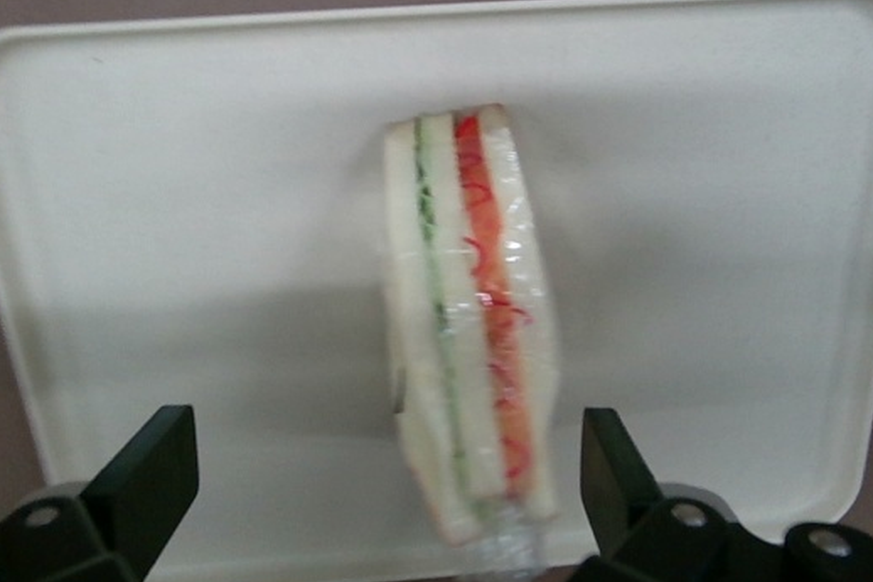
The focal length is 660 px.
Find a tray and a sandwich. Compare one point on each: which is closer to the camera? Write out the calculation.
Tray: at (152, 231), depth ~ 26.4 cm
Sandwich: at (467, 329), depth ~ 20.2 cm
Comparison: 20.2 < 26.4
Closer: sandwich
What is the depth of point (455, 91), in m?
0.26
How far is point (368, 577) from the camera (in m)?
0.32
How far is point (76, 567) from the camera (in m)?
0.09
